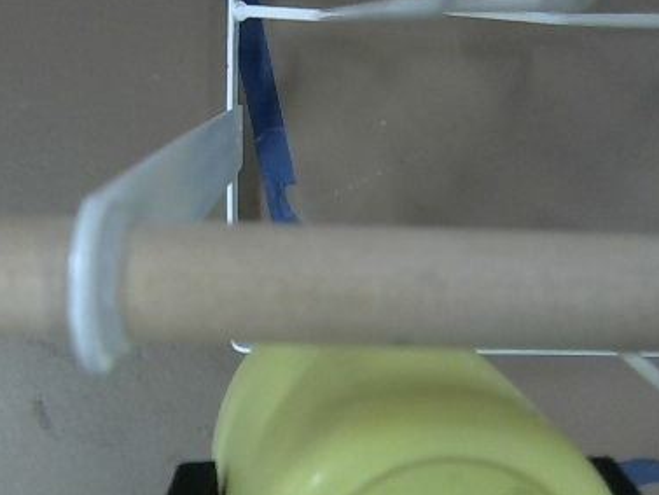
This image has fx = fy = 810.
viewer distance to point (34, 259) = 8.4 cm
depth of point (163, 275) = 8.4 cm
estimated 3D distance, point (34, 259) to point (158, 60) = 17.8 cm
farther target (point (74, 476), point (131, 233)) = Point (74, 476)
point (541, 310) or point (158, 60) in front = Point (541, 310)
